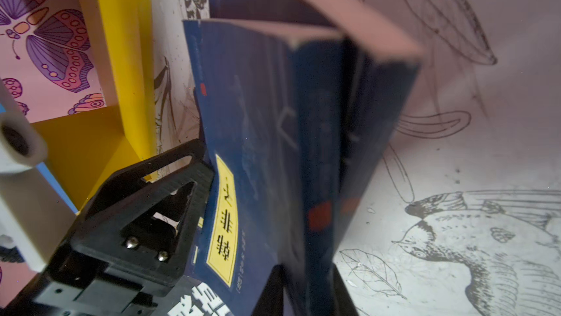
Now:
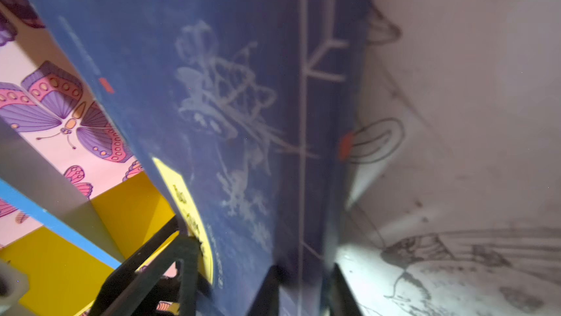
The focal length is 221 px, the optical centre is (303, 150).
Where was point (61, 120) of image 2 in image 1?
[11, 20]
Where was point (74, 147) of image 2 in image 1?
[18, 57]
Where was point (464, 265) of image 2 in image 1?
[472, 213]
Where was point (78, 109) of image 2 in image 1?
[36, 14]
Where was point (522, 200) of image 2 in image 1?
[527, 172]
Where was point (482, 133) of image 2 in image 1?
[521, 131]
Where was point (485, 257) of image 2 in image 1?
[490, 207]
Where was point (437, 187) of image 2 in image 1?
[477, 160]
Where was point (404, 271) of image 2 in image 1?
[421, 220]
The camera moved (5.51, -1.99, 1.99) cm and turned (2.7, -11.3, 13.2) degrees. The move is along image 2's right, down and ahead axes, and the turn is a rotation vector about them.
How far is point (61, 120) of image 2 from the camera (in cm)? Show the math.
Match in image 1: (11, 20)
Lens distortion: small, but non-square pixels can throw off triangulation
Depth ≈ 46.7 cm
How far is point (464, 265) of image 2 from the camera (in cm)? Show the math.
Match in image 1: (472, 213)
Lens distortion: small, but non-square pixels can throw off triangulation
Depth ≈ 6.3 cm
